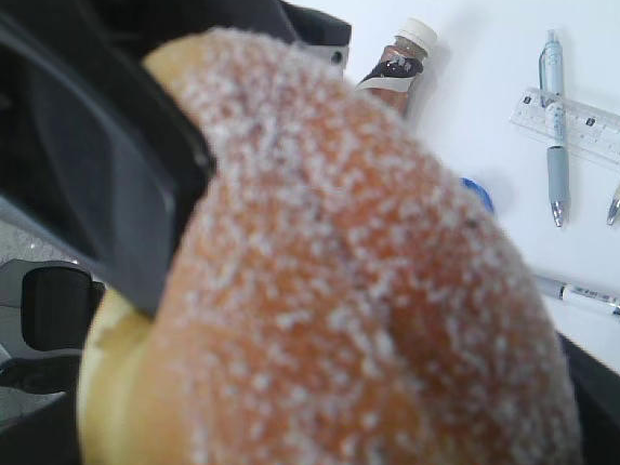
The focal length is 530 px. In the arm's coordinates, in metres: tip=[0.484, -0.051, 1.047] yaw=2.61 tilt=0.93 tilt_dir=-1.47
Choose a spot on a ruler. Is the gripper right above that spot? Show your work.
Ruler: pixel (604, 137)
Going straight down, the gripper lands at: (611, 350)
Error right in the image ≈ 0.014 m
Error up in the image ≈ 0.137 m
Image right, in the arm's axes = (cos(yaw), sin(yaw)) = (cos(2.61), sin(2.61)) = (-0.862, 0.507)
Image up, in the arm's axes = (-sin(yaw), cos(yaw)) = (-0.507, -0.862)
Move = error right × image right + error up × image up = 0.014 × (-0.862, 0.507) + 0.137 × (-0.507, -0.862) = (-0.082, -0.111) m
New position = tip + move = (0.484, -0.051) + (-0.082, -0.111) = (0.402, -0.162) m
Length of the move = √((-0.082)² + (-0.111)²) = 0.138 m
Lined up (within 0.02 m)? 0.138 ≥ 0.02, so no
